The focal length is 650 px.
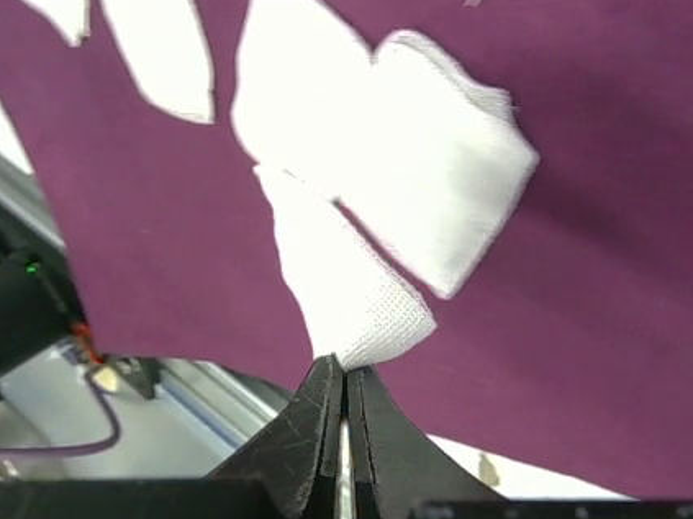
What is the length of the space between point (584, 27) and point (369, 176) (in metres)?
0.080

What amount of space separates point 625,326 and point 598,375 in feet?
0.068

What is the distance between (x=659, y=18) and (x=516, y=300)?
8.7cm

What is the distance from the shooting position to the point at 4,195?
0.438 m

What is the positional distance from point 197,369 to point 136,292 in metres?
0.056

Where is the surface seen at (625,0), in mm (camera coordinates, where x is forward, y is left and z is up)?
(134, -57, 53)

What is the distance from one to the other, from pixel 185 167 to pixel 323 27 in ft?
0.357

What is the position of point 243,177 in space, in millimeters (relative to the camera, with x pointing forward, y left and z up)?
(251, 40, 31)

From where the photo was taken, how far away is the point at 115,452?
57.6cm

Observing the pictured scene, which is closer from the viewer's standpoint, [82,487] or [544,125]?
[82,487]

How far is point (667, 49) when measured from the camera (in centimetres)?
13.4

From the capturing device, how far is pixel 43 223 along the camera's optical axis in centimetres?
41.9

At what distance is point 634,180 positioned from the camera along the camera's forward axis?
15.1 cm

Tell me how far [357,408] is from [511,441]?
5.34 inches

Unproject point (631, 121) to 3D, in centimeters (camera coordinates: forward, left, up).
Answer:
(14.5, -6.4, 3.1)

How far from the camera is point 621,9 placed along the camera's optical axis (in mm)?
135

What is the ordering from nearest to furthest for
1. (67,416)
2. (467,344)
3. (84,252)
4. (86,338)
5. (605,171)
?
(605,171) < (467,344) < (84,252) < (86,338) < (67,416)

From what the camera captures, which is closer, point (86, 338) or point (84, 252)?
point (84, 252)

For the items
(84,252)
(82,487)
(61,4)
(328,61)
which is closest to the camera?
(82,487)

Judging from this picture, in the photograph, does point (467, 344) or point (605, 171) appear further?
point (467, 344)

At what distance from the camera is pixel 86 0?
0.846 ft

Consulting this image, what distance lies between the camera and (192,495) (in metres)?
0.033

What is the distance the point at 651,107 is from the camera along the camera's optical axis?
141 millimetres
